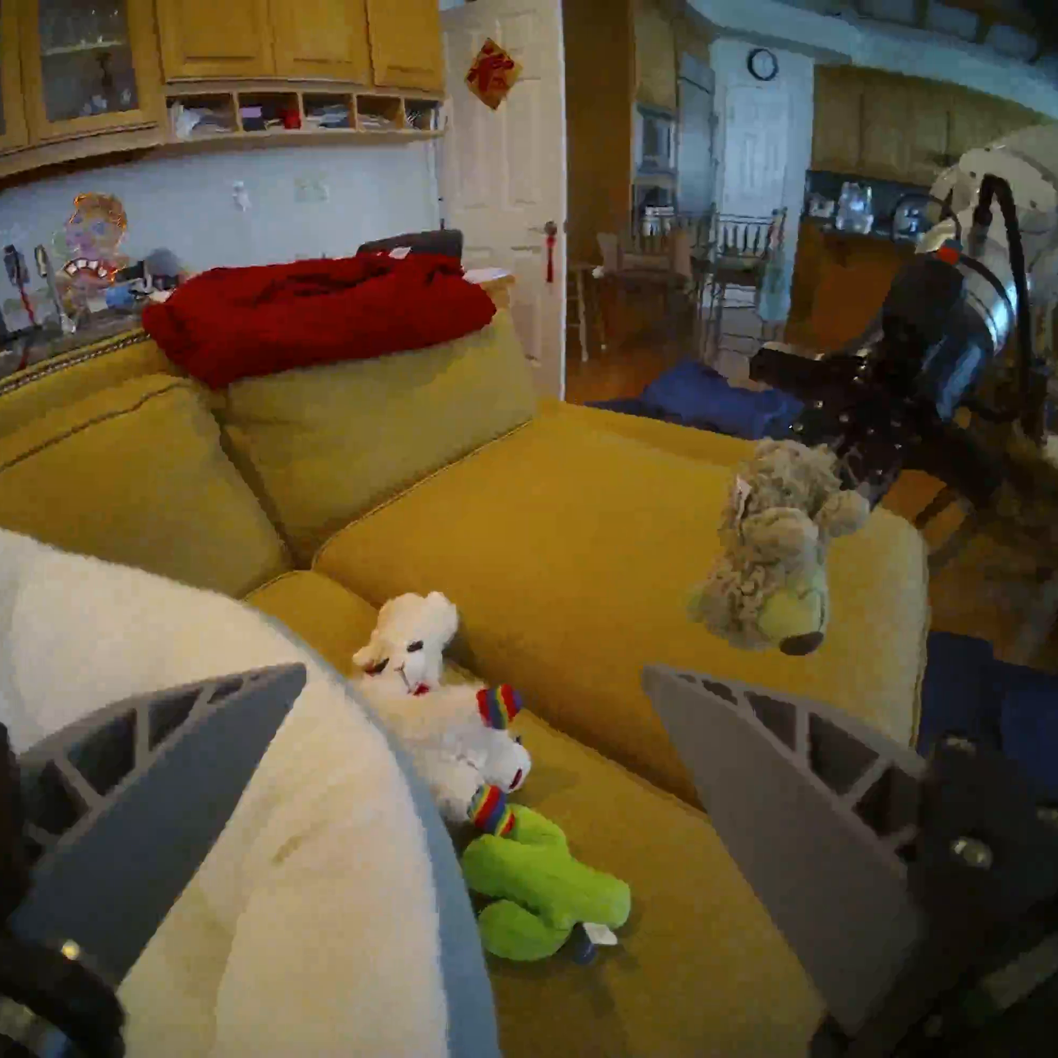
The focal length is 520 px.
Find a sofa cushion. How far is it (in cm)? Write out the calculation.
Pixel: (569, 538)
Edges: (357, 522), (917, 696)
Apparent span = sqrt((917 - 357)^2 + (696 - 522)^2) = 586 px
Actual span ≈ 67.8 cm
Depth = focal length * actual span / apparent span = 520 * 67.8 / 586 = 60.2 cm
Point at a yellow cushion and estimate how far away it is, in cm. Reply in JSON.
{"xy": [123, 475], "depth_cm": 54.2}
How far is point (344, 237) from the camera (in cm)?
227.8
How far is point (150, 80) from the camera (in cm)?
123.2
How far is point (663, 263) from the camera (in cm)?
301.8
